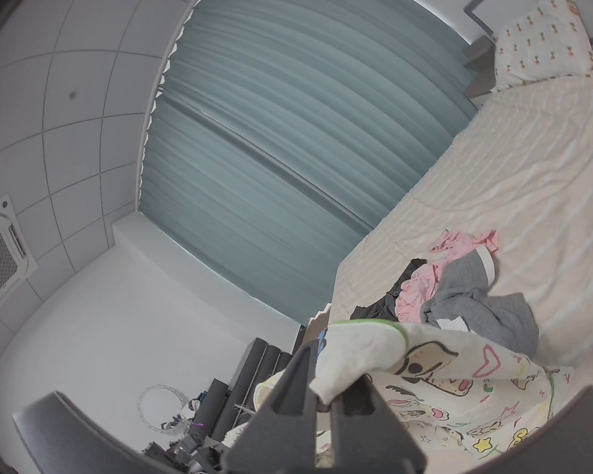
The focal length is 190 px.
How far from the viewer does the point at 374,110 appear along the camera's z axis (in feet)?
3.69

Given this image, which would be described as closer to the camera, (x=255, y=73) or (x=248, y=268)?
(x=255, y=73)

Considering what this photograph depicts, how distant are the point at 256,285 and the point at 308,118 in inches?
74.04

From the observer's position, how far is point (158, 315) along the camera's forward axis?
1978mm

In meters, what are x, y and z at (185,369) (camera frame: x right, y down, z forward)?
(-1.270, 1.442, 1.726)

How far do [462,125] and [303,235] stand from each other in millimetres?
1584

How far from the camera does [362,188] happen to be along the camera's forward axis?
141.4 centimetres

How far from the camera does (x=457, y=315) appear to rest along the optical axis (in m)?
0.30

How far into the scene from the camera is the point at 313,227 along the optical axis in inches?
67.24

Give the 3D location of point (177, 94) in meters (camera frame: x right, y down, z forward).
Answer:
(-1.184, -1.361, 1.446)

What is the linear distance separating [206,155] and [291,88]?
98.0 centimetres

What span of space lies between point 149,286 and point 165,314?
440mm

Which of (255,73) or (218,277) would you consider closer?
(255,73)

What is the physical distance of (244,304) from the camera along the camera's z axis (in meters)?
2.30

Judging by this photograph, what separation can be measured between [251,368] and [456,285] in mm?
2137

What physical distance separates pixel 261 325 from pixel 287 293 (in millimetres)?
527

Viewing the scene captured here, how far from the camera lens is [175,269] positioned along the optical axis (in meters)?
2.15

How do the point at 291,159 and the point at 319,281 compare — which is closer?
the point at 291,159

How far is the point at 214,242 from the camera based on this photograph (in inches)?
85.25

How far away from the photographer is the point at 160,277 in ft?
6.91

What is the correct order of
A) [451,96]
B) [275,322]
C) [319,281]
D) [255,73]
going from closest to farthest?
[451,96] → [255,73] → [319,281] → [275,322]

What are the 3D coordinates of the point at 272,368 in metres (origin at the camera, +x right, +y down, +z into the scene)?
(-0.299, 1.476, 1.904)

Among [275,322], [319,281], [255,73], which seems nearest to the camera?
[255,73]
